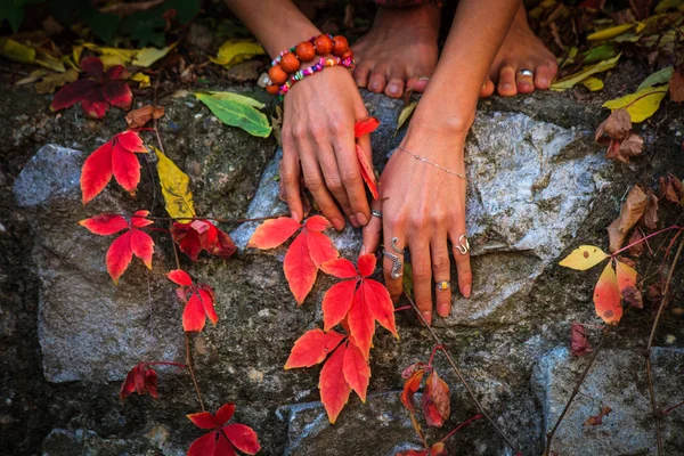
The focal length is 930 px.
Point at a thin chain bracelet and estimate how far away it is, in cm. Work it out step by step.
Position in the image: (431, 163)
Edge pixels: (397, 147), (464, 178)
Apparent size = sqrt((464 - 397)**2 + (178 - 147)**2) = 74 px
Physical size ~ 5.7 cm
Depth = focal length * physical size / apparent size = 930 * 5.7 / 74 = 71.6 cm
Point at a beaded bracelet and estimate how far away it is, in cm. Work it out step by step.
Position in the image: (314, 71)
Edge pixels: (278, 91), (350, 57)
Apparent size = sqrt((350 - 278)**2 + (91 - 57)**2) = 80 px
Physical size ~ 6.4 cm
Depth = focal length * physical size / apparent size = 930 * 6.4 / 80 = 74.4 cm
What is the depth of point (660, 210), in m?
0.72
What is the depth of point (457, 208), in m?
0.71
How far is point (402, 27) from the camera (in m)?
0.85
